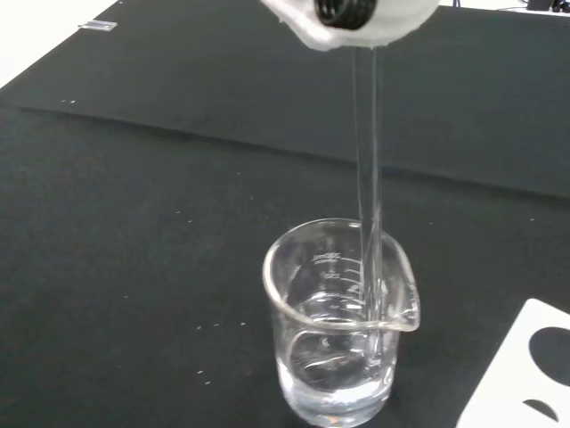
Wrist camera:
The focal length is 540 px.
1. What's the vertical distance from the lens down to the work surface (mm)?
approx. 288 millimetres
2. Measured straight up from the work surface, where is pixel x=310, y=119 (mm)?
approx. 0 millimetres
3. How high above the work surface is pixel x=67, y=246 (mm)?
approx. 0 millimetres
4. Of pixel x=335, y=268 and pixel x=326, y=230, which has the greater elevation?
pixel x=326, y=230
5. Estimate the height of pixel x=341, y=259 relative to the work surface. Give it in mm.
approx. 72 millimetres
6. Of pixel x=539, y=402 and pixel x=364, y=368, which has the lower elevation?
pixel x=364, y=368
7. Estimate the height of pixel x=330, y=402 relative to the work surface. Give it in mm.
approx. 26 millimetres
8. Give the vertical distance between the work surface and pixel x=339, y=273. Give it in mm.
approx. 62 millimetres
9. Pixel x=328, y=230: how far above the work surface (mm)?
approx. 91 millimetres
